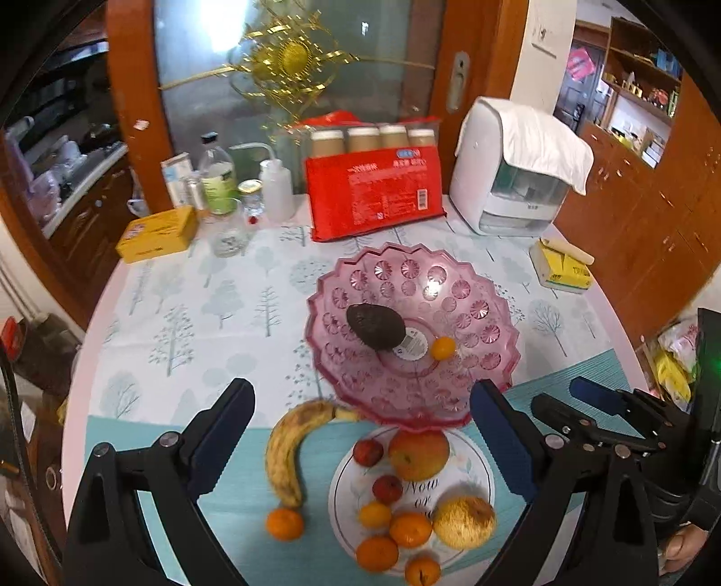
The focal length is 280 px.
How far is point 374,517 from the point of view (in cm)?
22.6

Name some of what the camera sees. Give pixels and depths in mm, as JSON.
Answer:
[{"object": "banana", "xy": [288, 450], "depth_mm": 265}, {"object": "pink bowl", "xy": [490, 310], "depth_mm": 366}, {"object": "avocado", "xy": [375, 325], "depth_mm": 335}]

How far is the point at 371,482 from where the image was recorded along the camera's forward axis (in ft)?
0.892

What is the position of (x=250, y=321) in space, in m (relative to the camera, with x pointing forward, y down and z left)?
(0.392, 0.024, 0.162)

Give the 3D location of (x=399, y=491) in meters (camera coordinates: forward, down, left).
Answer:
(0.246, 0.199, -0.044)

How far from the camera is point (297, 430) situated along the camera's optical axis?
27.9 cm

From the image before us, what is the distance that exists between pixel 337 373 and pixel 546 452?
25.1 centimetres

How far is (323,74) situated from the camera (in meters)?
0.414

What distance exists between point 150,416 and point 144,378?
63mm

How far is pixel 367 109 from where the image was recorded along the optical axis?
1.654 ft

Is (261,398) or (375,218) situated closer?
(261,398)

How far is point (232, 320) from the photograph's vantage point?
1.284ft

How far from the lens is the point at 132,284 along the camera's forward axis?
1.373 feet

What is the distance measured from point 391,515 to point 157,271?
56.3 centimetres

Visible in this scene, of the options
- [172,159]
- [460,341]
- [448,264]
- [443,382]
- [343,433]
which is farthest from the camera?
[172,159]

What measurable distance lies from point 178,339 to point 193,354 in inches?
1.67

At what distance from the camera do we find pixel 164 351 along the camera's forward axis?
34.6 cm

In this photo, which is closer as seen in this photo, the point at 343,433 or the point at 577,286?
the point at 343,433
